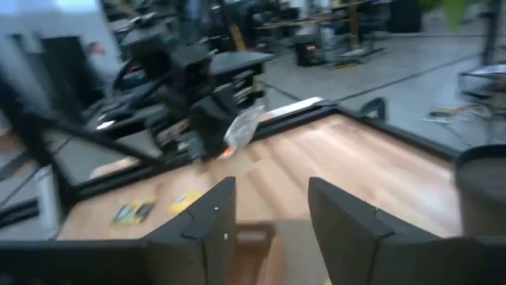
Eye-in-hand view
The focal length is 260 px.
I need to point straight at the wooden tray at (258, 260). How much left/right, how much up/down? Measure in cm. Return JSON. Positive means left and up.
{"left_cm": 0.0, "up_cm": -21.1}
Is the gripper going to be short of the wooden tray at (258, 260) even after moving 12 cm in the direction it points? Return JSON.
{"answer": true}
